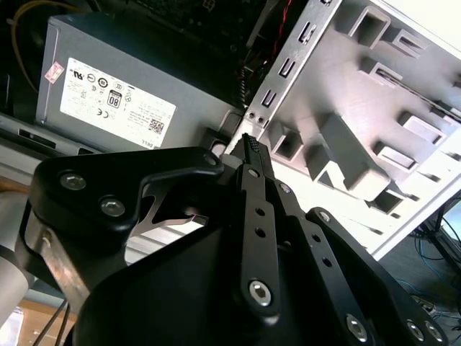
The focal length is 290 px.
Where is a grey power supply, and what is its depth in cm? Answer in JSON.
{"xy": [127, 86], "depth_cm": 19.8}
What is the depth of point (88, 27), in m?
0.191
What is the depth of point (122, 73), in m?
0.194
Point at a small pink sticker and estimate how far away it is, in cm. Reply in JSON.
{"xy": [55, 71], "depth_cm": 19.5}
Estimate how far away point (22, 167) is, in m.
0.223
